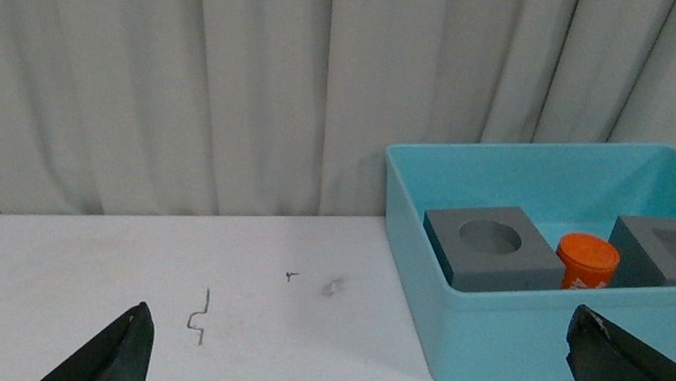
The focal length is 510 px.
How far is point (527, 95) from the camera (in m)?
0.51
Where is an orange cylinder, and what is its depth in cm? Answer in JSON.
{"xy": [589, 258], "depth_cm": 40.6}
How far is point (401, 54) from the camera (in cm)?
48.2
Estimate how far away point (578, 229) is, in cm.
58.2
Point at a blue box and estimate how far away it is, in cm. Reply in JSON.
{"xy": [481, 336], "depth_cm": 35.8}
